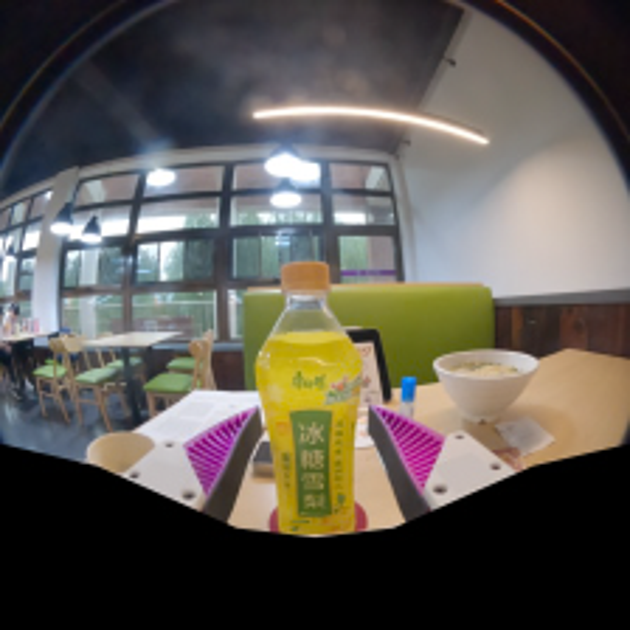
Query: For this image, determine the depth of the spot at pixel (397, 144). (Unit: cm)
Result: Depth: 260.2 centimeters.
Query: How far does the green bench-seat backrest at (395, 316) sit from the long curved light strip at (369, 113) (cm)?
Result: About 97.7 centimeters, straight-line.
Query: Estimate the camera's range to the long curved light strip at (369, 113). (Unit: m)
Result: 0.818 meters, roughly.
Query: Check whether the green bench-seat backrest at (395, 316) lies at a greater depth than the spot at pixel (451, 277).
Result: no
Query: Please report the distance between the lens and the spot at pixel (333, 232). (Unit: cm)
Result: About 289.0 centimeters.
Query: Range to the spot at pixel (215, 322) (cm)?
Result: About 280.7 centimeters from the camera.
